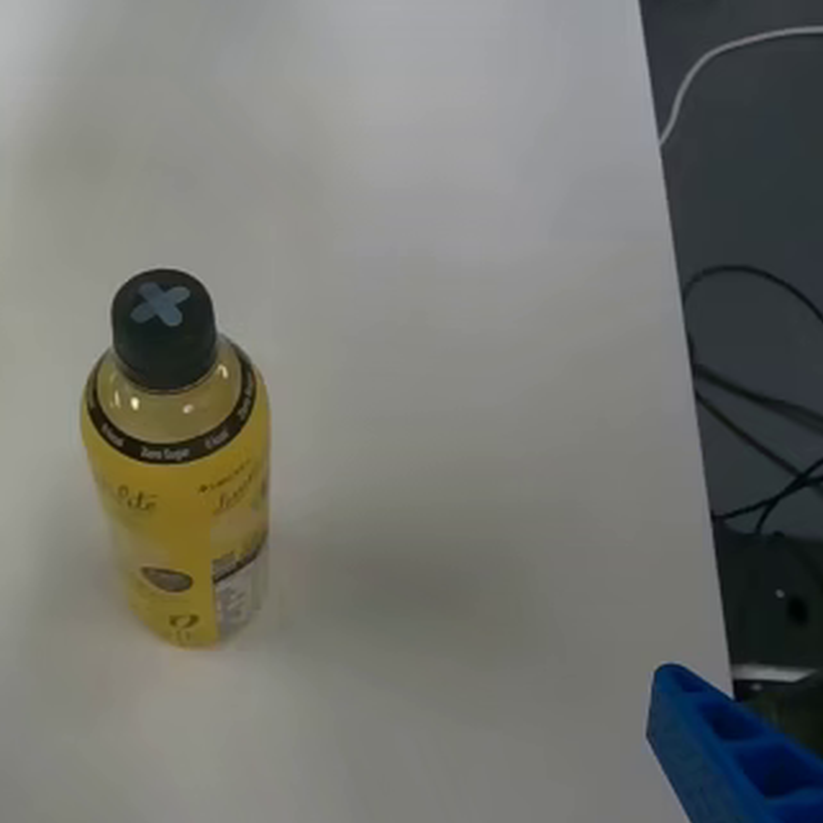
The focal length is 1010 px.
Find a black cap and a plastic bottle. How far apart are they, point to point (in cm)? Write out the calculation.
Black cap: at (157, 329), depth ~ 28.7 cm
Plastic bottle: at (178, 442), depth ~ 31.2 cm
Difference in the image plane ~ 3.3 cm
Depth difference = 31.2 - 28.7 = 2.5 cm
Total distance = sqrt(difference in the image plane**2 + depth difference**2) = sqrt(3.3**2 + 2.5**2) = 4.1 cm
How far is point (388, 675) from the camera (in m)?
0.44
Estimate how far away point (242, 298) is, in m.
0.56
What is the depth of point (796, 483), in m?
1.31
